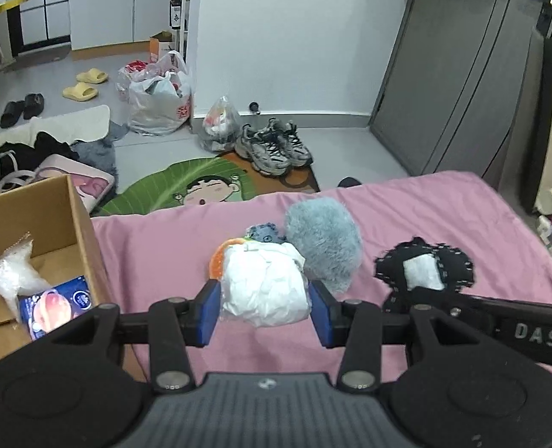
- Tell me how far it is between the spot at pixel (x=157, y=117) and the spot at pixel (x=143, y=86). Measure in mm.
- 143 mm
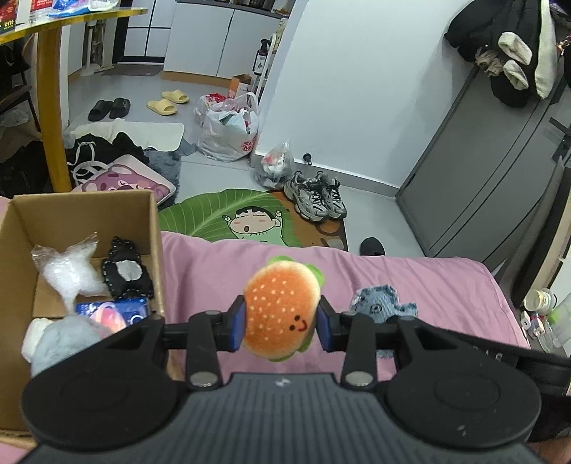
- Tell me how far it is between the spot at pixel (x=271, y=297) and the spot at pixel (x=436, y=244). Measure in mm.
- 1351 mm
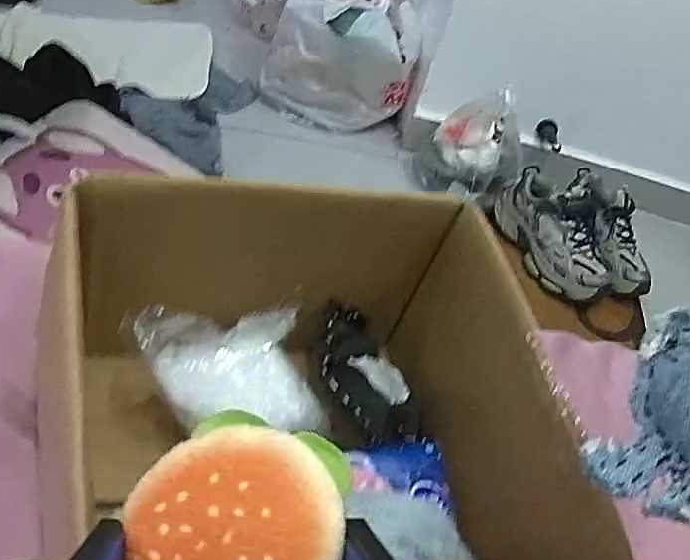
- Tell me how far it is between the spot at pixel (x=152, y=285) and the spot at pixel (x=493, y=352). Measure in mm.
- 130 mm
